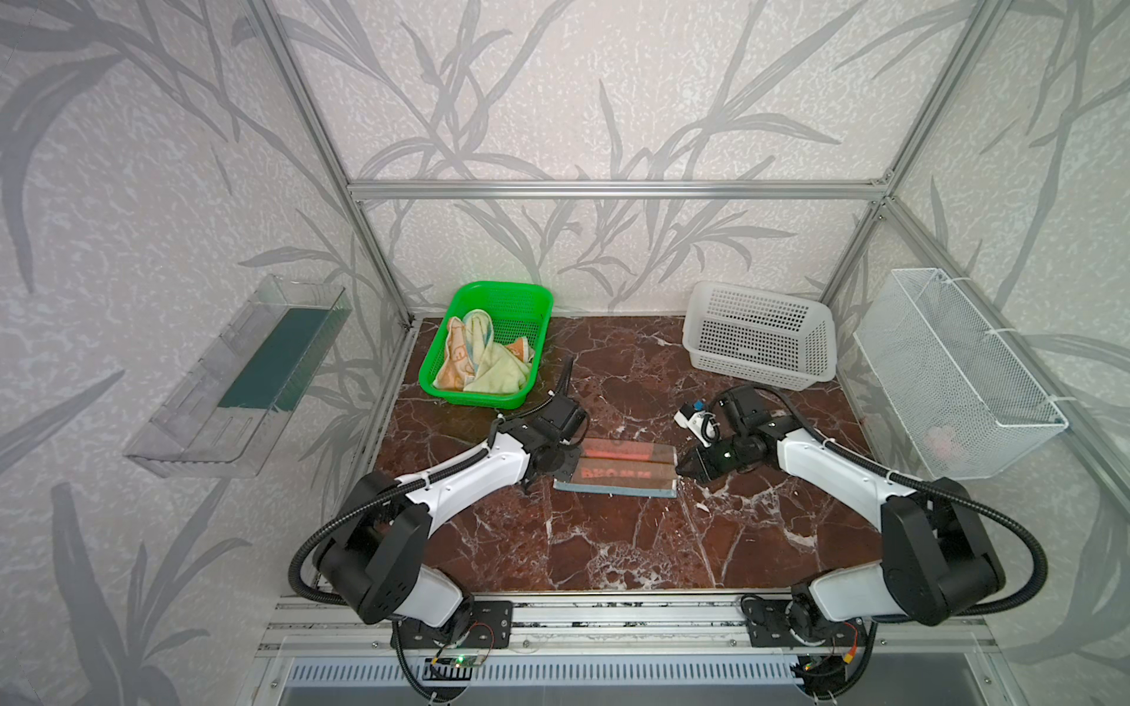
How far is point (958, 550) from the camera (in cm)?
45.2
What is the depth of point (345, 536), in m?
0.448
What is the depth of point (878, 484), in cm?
49.1
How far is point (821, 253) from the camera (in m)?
1.134
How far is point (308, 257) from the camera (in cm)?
87.5
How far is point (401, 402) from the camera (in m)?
1.062
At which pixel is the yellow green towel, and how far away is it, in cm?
(497, 369), 103.8 cm
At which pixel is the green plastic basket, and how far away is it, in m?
(486, 350), 1.066 m
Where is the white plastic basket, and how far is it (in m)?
(787, 341), 1.175 m
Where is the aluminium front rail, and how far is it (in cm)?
(537, 623), 76.7 cm
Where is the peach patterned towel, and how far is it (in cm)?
(457, 369), 103.4 cm
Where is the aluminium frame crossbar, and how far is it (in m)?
(589, 189), 0.967 m
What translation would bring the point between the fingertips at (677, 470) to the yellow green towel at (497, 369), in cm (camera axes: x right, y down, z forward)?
-39.7, -19.7, 17.4
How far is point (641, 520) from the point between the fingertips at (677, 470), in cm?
12.6
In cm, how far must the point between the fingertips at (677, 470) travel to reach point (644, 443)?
13.0
